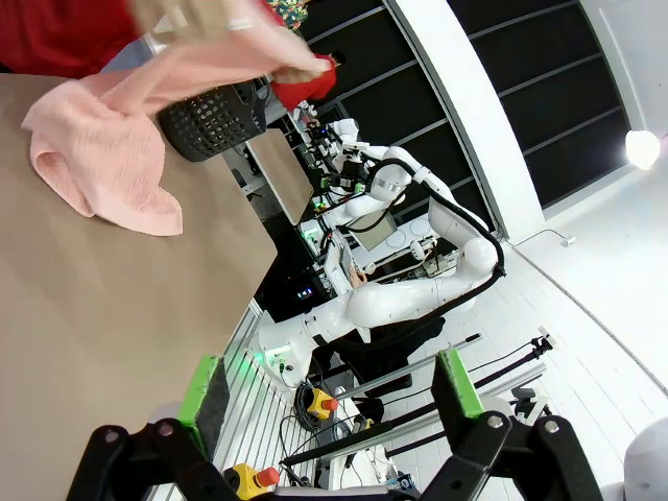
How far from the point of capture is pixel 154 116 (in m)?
0.793

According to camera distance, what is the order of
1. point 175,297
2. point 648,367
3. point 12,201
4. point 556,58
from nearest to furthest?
point 12,201 → point 175,297 → point 648,367 → point 556,58

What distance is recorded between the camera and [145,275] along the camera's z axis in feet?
1.806

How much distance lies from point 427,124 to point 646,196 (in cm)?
290.7

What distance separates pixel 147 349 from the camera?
0.482 metres

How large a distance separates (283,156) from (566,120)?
3930mm

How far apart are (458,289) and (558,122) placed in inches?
177.05

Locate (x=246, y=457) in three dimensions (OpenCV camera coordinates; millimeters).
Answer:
(-199, 465, 776)

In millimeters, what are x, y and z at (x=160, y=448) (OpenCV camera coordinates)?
(-49, 54, 90)

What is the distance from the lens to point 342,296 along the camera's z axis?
1.081 meters

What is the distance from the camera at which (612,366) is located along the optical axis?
195.5 centimetres

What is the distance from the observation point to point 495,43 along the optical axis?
12.584 feet

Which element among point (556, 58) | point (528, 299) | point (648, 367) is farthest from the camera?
point (556, 58)

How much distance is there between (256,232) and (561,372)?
7.657 ft

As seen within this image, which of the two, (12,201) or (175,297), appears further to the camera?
(175,297)

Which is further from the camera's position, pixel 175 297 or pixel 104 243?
pixel 175 297

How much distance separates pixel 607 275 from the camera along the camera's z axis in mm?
2758

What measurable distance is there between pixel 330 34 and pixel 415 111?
4.702 ft

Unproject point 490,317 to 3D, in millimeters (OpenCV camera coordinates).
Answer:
(1511, 589, 3401)

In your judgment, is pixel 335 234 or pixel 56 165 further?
pixel 335 234

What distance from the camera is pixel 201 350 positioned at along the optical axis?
23.67 inches

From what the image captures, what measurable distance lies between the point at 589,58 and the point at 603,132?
1037 millimetres

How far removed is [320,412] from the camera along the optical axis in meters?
1.120
